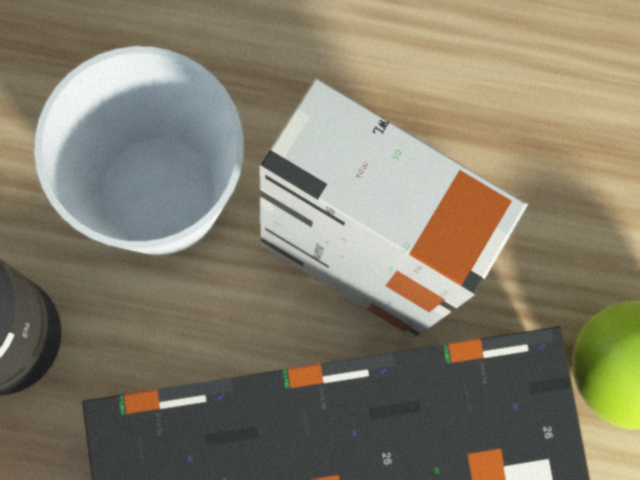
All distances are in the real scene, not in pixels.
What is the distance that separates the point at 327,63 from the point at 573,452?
23.3 centimetres

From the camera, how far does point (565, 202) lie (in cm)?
61.9

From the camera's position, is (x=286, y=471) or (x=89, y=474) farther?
(x=89, y=474)

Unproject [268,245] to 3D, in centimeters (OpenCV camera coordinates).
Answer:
(-2.5, 0.3, 59.3)

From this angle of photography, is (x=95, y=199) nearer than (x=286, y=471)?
No

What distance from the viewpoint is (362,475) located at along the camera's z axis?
528 mm

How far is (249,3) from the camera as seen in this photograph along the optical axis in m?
0.629

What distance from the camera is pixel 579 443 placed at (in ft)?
1.754

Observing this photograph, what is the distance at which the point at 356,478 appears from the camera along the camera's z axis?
0.527m

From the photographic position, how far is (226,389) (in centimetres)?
53.1

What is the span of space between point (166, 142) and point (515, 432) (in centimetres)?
22.5

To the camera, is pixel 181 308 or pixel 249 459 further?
pixel 181 308

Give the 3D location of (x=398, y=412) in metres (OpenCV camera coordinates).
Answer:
(0.035, 0.076, 0.533)

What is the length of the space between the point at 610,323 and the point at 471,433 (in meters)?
0.088

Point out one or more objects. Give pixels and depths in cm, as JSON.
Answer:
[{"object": "cup", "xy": [139, 149], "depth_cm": 60.9}]

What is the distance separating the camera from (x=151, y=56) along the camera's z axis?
522 mm

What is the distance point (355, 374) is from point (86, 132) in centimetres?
16.7

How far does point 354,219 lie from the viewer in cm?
43.2
